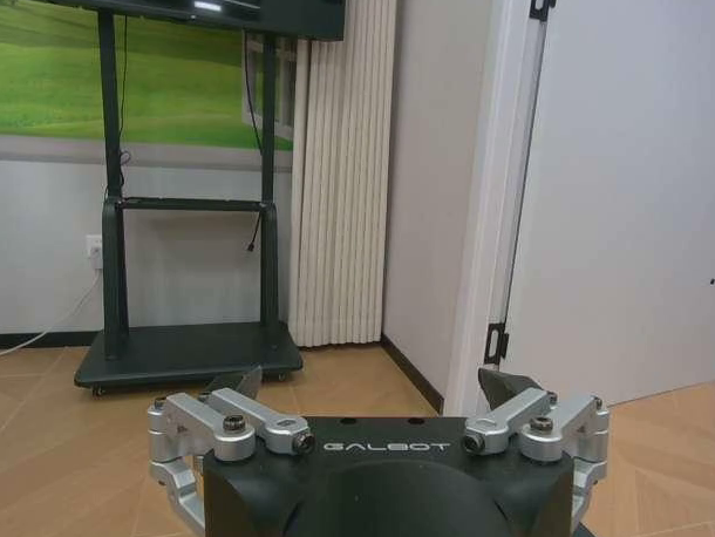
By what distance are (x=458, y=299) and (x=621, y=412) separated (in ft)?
2.32

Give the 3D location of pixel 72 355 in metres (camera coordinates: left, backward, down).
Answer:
(1.051, -1.655, 0.322)

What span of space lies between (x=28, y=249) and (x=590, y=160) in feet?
6.16

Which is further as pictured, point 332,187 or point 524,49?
point 332,187

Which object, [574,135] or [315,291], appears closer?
[574,135]

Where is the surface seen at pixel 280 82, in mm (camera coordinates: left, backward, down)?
(287, -1709, -693)

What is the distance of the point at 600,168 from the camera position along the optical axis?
1.30 metres

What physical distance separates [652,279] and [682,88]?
1.915 ft

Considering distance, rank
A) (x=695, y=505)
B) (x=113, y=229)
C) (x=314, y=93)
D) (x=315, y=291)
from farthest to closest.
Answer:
(x=315, y=291) > (x=314, y=93) > (x=113, y=229) > (x=695, y=505)

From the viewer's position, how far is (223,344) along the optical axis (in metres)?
1.65

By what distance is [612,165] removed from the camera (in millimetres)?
1320

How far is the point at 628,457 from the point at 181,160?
173.6 cm

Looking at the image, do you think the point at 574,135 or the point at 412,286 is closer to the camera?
the point at 574,135

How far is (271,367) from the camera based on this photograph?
1492mm

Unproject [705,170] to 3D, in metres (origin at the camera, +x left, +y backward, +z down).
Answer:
(-1.120, -1.491, -0.316)

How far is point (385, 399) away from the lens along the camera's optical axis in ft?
5.01

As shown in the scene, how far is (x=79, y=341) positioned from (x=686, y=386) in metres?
2.31

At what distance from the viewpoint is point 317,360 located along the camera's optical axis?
5.802 ft

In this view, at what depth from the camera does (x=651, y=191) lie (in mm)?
1408

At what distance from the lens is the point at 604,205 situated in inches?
52.75

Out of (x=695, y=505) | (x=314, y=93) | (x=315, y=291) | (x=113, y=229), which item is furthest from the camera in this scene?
(x=315, y=291)

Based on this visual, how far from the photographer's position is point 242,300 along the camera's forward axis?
1881mm

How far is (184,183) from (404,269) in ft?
2.91
